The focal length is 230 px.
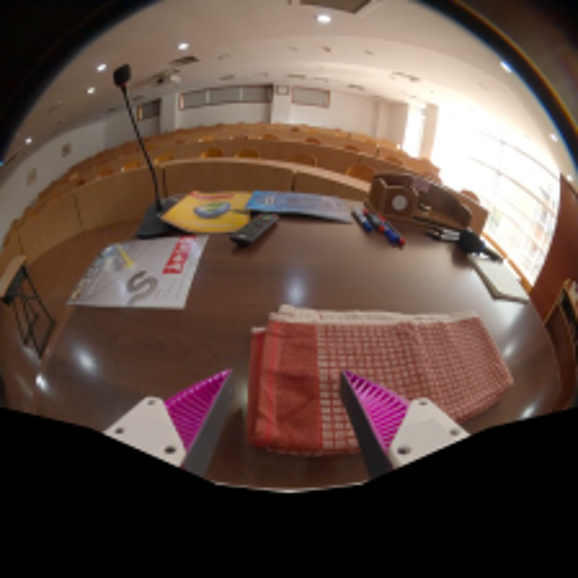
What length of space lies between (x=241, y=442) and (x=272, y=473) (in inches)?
1.72

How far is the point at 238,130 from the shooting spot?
12.829ft

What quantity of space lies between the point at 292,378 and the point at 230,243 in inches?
11.97

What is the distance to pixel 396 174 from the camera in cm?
62.8

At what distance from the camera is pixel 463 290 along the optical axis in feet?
1.26

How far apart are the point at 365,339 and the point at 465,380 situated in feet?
0.54

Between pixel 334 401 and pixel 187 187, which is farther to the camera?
pixel 187 187

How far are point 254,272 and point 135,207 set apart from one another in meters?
2.99

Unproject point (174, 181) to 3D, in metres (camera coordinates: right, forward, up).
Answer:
(-1.351, 2.184, 1.247)

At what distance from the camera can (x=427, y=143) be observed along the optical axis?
3.96 metres

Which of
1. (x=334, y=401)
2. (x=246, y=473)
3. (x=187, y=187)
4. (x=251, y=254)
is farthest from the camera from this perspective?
(x=187, y=187)

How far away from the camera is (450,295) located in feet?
1.20

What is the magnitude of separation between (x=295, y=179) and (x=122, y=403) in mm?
1918

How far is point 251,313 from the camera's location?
0.30 m

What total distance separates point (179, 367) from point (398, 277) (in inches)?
15.42

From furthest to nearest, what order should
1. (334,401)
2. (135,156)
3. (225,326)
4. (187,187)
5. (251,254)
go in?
1. (135,156)
2. (187,187)
3. (251,254)
4. (225,326)
5. (334,401)

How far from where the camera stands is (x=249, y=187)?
202.7cm

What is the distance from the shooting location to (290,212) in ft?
1.82

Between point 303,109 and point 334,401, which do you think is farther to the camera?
point 303,109

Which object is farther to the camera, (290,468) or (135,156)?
(135,156)

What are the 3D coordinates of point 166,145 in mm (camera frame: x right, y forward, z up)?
(-2254, 3038, 2611)

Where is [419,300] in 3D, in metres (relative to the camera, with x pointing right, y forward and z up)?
(0.228, 0.349, -0.022)

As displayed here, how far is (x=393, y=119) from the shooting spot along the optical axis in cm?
484.9
